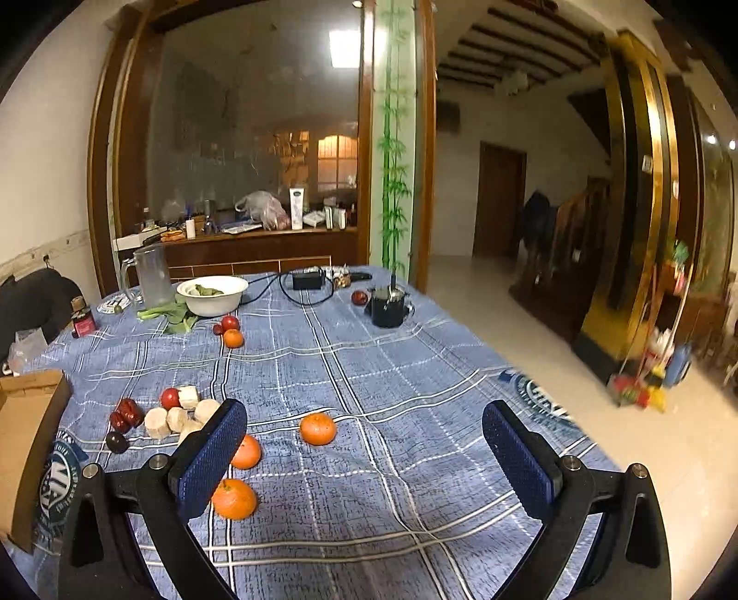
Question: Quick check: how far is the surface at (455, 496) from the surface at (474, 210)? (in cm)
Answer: Roughly 460.2 cm in a straight line.

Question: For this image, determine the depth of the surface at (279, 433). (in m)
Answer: I'd say 0.263 m.

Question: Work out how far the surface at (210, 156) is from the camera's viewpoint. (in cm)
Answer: 101.5 cm or so.

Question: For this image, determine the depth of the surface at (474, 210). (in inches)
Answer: Roughly 159.5 in.

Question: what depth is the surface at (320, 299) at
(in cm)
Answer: Approximately 60.4 cm.

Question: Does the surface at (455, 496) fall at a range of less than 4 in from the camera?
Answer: no

